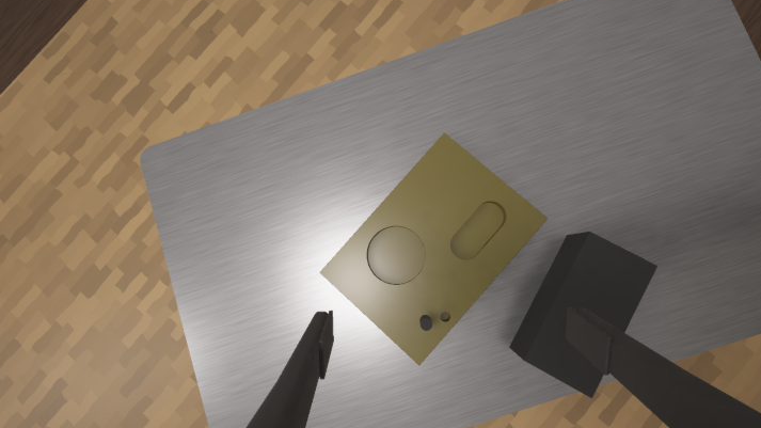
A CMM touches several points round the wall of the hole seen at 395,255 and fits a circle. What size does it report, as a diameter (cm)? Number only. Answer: 5
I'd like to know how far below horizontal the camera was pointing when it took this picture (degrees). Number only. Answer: 82
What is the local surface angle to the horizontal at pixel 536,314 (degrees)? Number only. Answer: 90
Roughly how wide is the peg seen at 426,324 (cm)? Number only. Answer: 1
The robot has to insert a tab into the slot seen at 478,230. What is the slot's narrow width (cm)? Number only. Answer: 3
